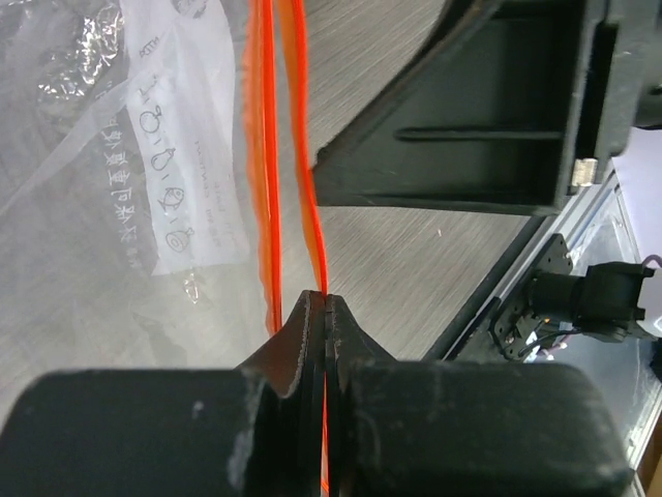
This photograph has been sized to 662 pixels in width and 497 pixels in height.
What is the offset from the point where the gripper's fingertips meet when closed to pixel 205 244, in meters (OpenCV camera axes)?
(-0.094, -0.023, 0.163)

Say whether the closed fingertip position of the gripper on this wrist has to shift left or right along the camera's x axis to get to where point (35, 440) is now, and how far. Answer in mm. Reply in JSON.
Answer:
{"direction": "left", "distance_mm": 19}

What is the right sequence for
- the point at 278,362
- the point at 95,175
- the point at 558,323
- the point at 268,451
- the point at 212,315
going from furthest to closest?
the point at 558,323 > the point at 212,315 > the point at 95,175 > the point at 278,362 > the point at 268,451

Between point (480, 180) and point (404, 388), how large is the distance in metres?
0.117

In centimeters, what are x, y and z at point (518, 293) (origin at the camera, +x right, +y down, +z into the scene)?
(24.7, 5.6, 53.4)

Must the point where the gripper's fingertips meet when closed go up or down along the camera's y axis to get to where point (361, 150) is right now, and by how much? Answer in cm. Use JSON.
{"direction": "up", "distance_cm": 5.1}

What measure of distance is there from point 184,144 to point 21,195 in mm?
107

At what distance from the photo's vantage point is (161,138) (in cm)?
29.1

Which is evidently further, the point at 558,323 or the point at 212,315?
the point at 558,323

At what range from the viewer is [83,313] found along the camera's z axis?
0.269 m

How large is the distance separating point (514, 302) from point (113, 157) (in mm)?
483

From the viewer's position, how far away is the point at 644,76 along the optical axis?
12.7 centimetres

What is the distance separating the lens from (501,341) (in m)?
0.517

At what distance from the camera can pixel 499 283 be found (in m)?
0.525

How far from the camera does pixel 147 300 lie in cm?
29.1

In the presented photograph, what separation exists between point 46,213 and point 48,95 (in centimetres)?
7.4

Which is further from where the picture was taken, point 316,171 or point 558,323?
point 558,323

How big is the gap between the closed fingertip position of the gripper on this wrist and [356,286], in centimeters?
24.8

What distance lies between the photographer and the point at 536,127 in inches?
4.92

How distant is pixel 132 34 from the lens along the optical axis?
277 mm

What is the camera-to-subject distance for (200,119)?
30.5 cm

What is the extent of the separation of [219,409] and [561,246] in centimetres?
65.1

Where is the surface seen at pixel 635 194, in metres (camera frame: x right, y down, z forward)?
(0.525, -0.098, 0.694)

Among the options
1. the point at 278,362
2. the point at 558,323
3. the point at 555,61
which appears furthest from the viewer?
the point at 558,323

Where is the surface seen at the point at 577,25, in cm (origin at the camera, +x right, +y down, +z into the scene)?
(6.7, -6.2, 11.0)

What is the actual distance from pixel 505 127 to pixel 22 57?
11.08 inches

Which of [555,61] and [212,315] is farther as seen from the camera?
[212,315]
